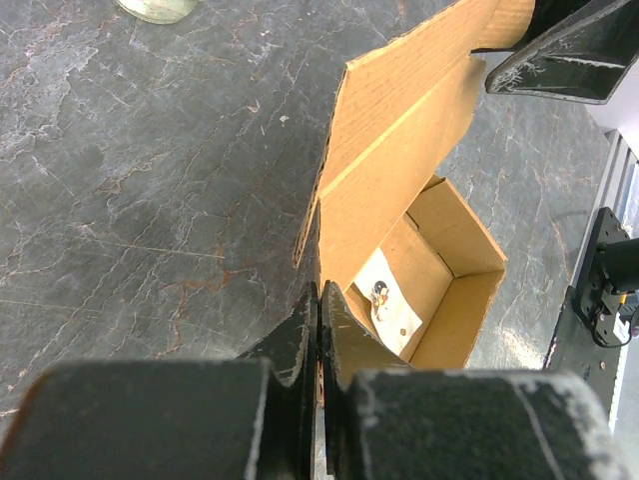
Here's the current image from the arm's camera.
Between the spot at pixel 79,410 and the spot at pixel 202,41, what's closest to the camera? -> The spot at pixel 79,410.
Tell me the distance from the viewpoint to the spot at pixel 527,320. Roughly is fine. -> 405 mm.
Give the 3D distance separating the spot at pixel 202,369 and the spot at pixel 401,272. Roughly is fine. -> 301 mm.
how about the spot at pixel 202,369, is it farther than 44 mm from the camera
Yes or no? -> No.
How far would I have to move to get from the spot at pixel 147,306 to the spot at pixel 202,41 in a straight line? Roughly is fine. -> 193 mm.
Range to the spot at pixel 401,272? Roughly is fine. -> 325 mm.
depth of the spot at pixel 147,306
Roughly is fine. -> 223 mm.
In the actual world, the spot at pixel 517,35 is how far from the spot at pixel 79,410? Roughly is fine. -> 307 mm.
